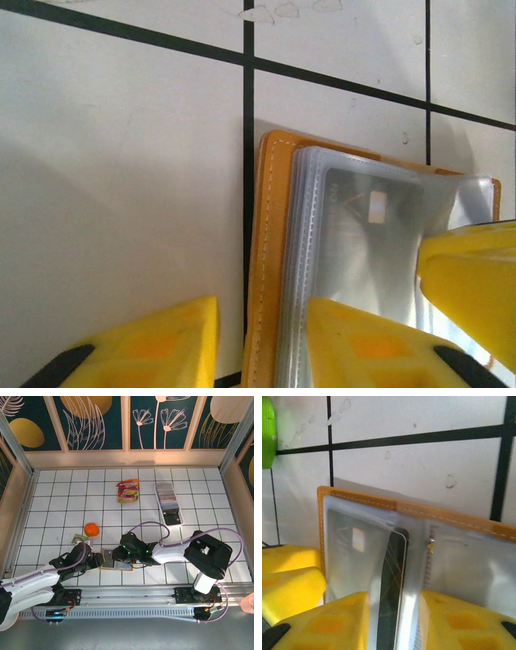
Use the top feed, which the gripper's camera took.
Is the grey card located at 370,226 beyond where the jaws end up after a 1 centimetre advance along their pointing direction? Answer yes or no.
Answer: Yes
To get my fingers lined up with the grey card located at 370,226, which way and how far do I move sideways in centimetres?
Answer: Right 3.9 centimetres
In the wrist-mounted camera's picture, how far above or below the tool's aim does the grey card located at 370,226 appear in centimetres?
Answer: Up 1.3 centimetres
